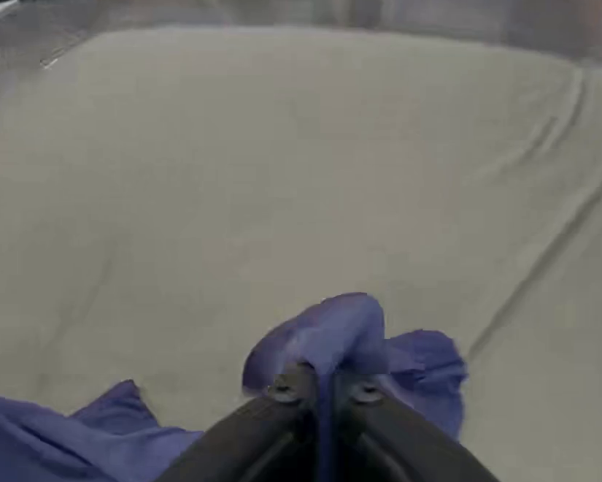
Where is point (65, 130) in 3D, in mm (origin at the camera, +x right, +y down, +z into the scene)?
(-576, -251, 881)

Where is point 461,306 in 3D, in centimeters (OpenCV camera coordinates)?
(20.2, 8.6, 49.9)

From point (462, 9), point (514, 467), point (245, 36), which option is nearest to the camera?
point (514, 467)

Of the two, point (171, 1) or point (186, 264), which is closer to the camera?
point (186, 264)

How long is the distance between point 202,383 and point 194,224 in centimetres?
26.3

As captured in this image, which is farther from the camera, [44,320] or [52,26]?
[52,26]

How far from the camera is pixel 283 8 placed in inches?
113.92

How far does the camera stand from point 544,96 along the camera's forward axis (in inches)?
32.12

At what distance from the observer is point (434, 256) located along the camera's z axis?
555 mm

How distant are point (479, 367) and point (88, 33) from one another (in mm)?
3789

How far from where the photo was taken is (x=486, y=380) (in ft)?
1.411

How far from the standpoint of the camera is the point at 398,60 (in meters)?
0.971

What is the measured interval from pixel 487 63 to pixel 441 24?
1968mm

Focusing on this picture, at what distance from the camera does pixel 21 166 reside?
79.4cm

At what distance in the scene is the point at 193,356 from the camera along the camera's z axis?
48.7 cm

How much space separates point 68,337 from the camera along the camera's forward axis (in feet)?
1.666

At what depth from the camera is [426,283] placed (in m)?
0.528

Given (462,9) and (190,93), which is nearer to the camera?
(190,93)

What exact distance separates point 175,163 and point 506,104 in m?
0.704

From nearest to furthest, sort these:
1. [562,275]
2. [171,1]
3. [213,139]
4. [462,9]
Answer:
[562,275] < [213,139] < [462,9] < [171,1]

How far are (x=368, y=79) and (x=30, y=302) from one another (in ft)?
2.713

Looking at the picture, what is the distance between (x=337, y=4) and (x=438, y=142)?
2730 mm

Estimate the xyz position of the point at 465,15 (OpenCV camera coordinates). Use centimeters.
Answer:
(124.5, -168.0, 265.5)
